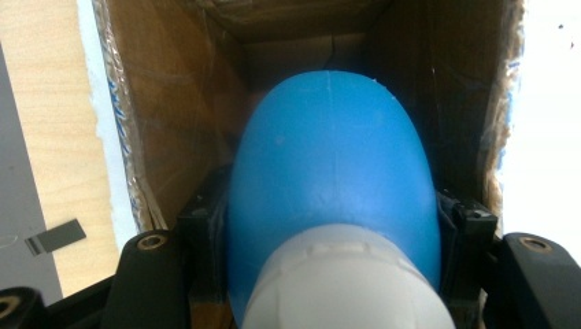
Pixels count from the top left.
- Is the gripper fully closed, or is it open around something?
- Open around an object.
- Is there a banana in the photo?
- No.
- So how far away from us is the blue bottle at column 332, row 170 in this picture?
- Seen from the camera, the blue bottle at column 332, row 170 lies at a depth of 7.4 centimetres.
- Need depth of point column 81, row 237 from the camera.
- The distance from the camera to point column 81, row 237 is 28.8 centimetres.
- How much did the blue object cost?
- Can't tell from the photo.
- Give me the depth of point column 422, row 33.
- From the viewpoint of this photo, point column 422, row 33 is 11.7 centimetres away.
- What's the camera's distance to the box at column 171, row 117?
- The distance between the camera and the box at column 171, row 117 comes out to 10.3 centimetres.
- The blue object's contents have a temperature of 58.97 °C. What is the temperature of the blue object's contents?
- 58.97 °C
